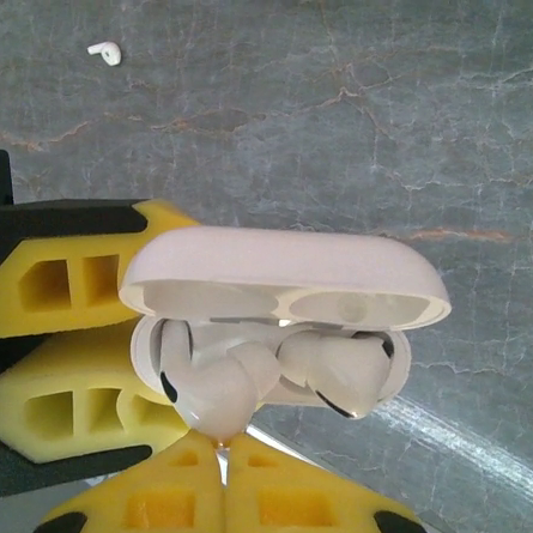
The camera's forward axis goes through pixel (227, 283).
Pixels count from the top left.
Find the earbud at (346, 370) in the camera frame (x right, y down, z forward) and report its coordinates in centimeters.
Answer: [2.3, 1.7, 9.1]
